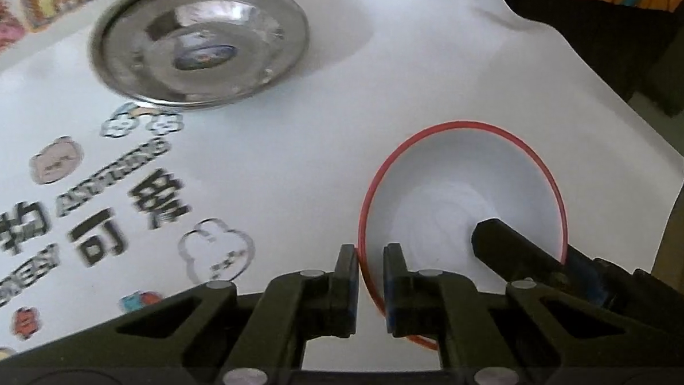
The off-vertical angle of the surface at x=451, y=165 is 33 degrees.
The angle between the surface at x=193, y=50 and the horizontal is 2 degrees.
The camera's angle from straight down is 33 degrees.
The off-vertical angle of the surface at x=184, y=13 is 64 degrees.
